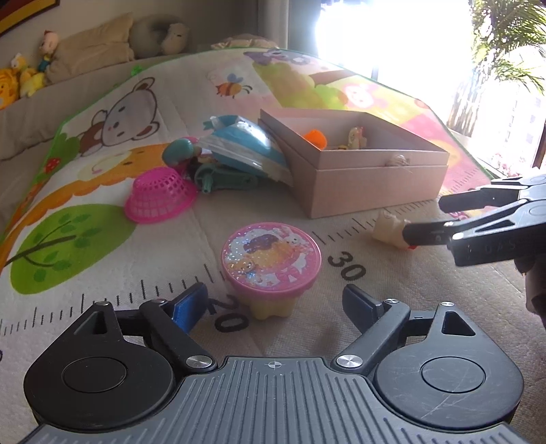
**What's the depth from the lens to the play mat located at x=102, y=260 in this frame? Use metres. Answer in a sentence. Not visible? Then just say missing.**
I'd estimate 0.179 meters.

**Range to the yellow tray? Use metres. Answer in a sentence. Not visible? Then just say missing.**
missing

